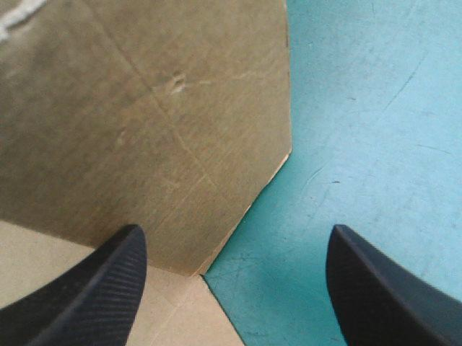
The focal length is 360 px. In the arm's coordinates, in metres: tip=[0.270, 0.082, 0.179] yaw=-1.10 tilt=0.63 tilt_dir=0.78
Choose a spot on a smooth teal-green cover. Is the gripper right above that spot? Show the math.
Smooth teal-green cover: pixel (372, 166)
Where the gripper would land: (268, 245)
Error right in the picture ≈ 0.064 m
Error up in the picture ≈ 0.049 m
Picture right, in the arm's axes = (cos(yaw), sin(yaw)) = (cos(-1.10), sin(-1.10)) = (0.454, -0.891)
Picture up, in the arm's axes = (-sin(yaw), cos(yaw)) = (0.891, 0.454)
Move = error right × picture right + error up × picture up = 0.064 × (0.454, -0.891) + 0.049 × (0.891, 0.454) = (0.073, -0.035) m
Goal = tip + move = (0.270, 0.082) + (0.073, -0.035) = (0.343, 0.047) m
Distance to move = √(0.073² + (-0.035)²) = 0.081 m
Lined up (within 0.02 m)? 0.081 ≥ 0.02, so no
